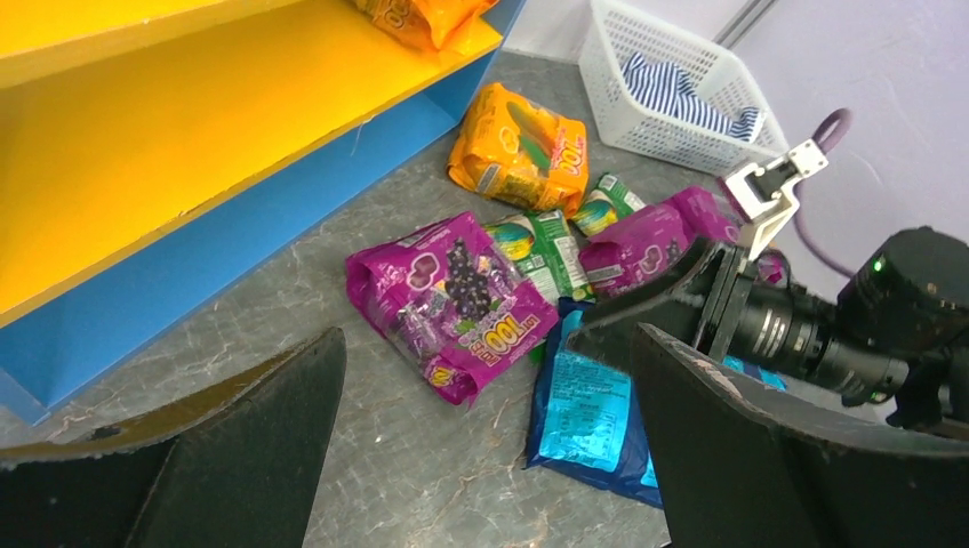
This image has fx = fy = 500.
Set the gripper width for the purple candy bag at (439,291): how wide is it in metres?
Answer: 0.147
teleop here, will the orange bag at (519,153) fit between the pads at 0.08 m open? Write 1 for yes and 0 for no.
Answer: 0
quick check: the purple candy bag at (439,291) or the orange bag at (519,153) closer to cam?
Answer: purple candy bag
